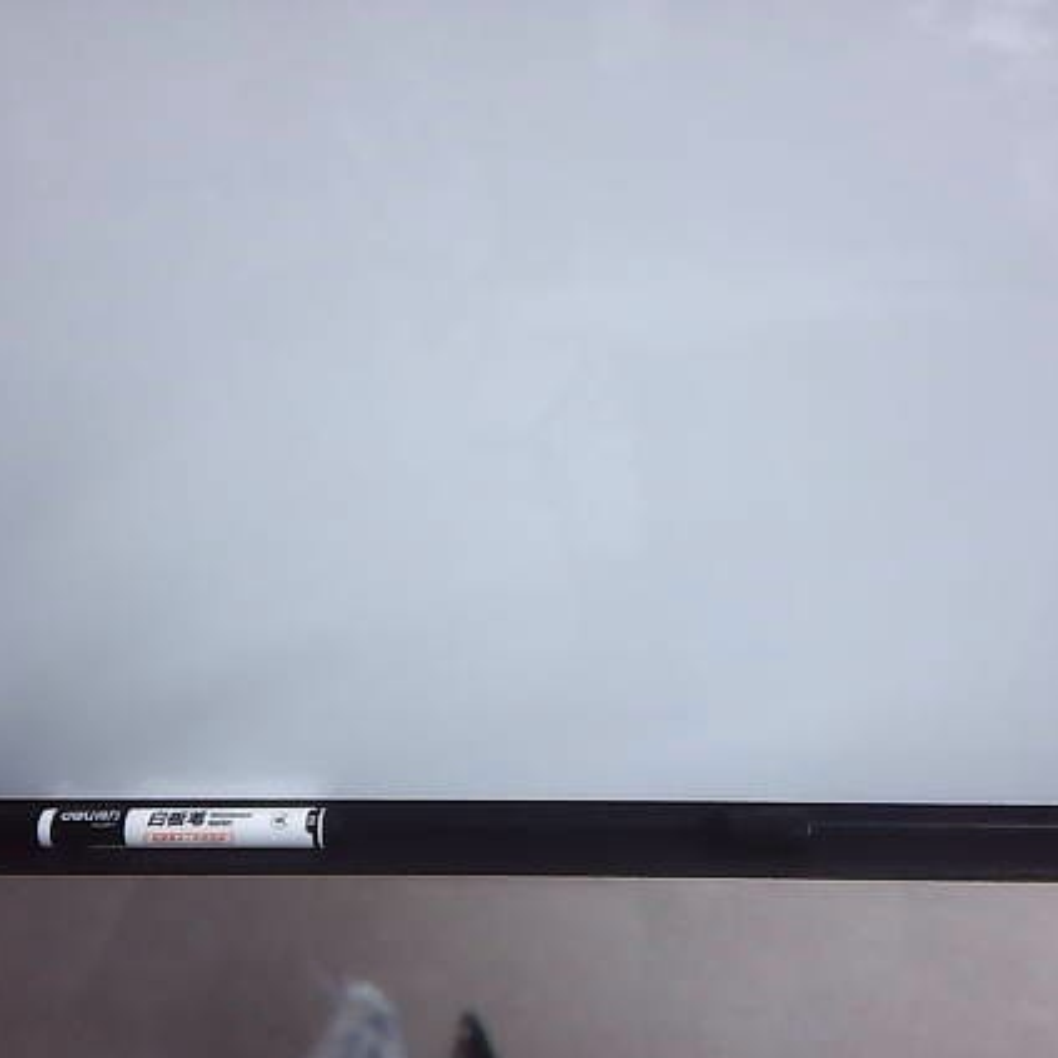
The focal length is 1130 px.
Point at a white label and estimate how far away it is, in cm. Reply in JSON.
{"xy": [248, 826], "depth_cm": 43.0}
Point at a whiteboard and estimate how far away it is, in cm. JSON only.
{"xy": [611, 398], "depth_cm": 37.4}
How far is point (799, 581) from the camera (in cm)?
39.6
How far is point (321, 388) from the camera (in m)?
0.38
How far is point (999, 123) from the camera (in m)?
0.32
